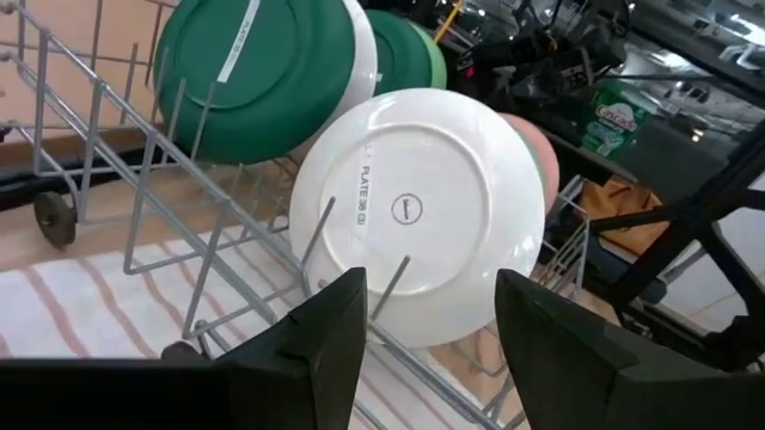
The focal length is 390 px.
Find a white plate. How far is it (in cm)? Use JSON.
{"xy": [417, 215], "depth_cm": 30.3}
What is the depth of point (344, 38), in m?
0.410
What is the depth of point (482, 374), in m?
0.398
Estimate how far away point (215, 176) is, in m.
0.482
